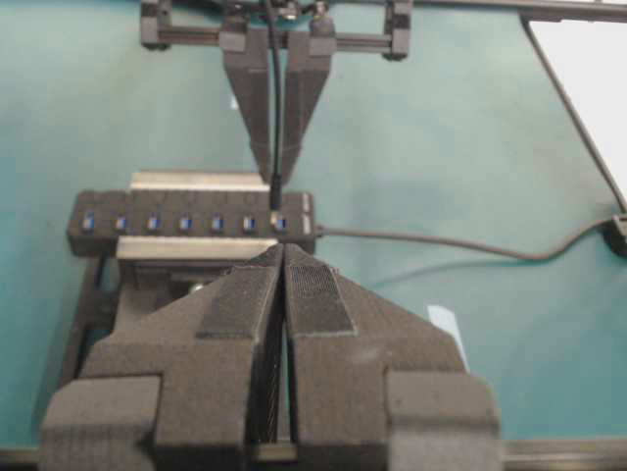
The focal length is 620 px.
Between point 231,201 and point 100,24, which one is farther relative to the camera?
point 100,24

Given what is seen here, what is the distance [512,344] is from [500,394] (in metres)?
0.041

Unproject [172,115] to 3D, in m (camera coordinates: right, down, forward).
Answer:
(-0.119, -0.106, 0.572)

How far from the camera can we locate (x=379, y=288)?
0.451m

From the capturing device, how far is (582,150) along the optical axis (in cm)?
57.5

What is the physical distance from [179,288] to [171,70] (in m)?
0.297

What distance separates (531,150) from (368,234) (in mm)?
212

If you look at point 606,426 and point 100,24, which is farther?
point 100,24

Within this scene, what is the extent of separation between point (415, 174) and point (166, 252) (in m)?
0.242

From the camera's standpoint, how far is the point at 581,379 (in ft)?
1.348

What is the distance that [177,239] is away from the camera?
1.319 feet

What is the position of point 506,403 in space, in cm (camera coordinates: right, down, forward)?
(13.0, 10.9, 39.6)

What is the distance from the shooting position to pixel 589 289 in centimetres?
46.3

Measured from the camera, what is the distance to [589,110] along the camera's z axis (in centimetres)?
61.9

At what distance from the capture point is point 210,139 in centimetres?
55.2

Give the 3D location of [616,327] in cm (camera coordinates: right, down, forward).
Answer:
(22.4, 6.8, 44.1)

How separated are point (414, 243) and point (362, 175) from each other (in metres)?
0.084

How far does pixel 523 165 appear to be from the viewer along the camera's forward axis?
55.5cm

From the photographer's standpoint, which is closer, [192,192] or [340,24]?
[192,192]

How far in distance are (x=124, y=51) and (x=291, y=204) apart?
31.7 centimetres

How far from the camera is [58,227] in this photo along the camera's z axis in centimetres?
47.2
